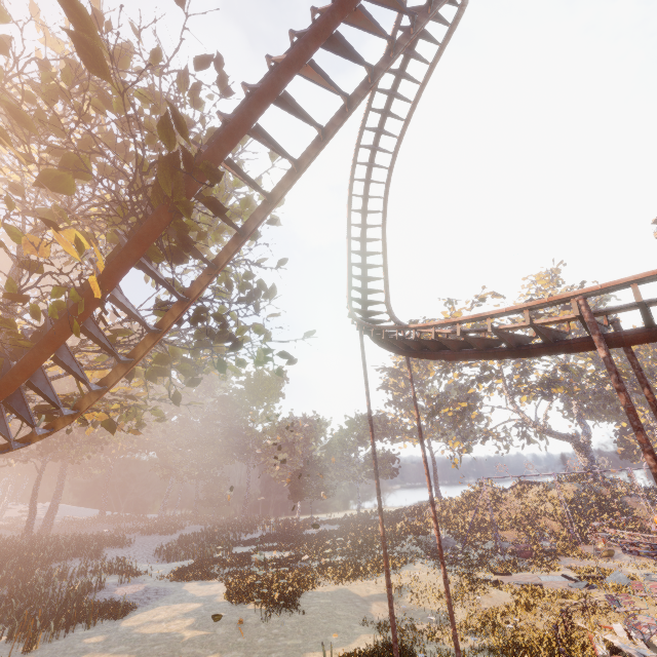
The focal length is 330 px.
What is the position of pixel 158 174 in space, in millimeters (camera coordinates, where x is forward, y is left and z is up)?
(5918, 3061, 2783)

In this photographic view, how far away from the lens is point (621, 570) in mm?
21531

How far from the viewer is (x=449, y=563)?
26.7m

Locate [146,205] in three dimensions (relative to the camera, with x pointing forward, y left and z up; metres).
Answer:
(6.50, 3.61, 2.43)

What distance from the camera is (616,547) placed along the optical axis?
2855cm

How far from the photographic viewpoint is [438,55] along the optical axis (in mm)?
13922

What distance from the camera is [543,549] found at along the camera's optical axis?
94.3 feet

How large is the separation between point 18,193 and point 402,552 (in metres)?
33.2

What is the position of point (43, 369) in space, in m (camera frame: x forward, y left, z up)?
(7.39, 6.41, -0.91)

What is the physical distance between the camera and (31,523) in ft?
127

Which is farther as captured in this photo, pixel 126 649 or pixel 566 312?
pixel 566 312

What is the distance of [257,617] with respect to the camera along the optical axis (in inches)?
609

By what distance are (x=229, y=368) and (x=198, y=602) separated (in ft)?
45.5

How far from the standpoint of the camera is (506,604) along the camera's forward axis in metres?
17.3

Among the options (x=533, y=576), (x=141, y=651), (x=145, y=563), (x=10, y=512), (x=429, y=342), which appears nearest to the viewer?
(x=429, y=342)

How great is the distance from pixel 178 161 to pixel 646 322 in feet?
30.4

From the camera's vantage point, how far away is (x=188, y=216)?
6051mm

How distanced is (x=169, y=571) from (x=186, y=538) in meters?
15.7

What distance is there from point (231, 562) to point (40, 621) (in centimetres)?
1410

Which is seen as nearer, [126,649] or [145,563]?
[126,649]

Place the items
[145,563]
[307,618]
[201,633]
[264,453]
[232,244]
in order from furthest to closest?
1. [264,453]
2. [145,563]
3. [307,618]
4. [201,633]
5. [232,244]

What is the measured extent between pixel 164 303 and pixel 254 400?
55.4 metres

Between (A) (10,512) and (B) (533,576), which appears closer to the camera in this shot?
(B) (533,576)
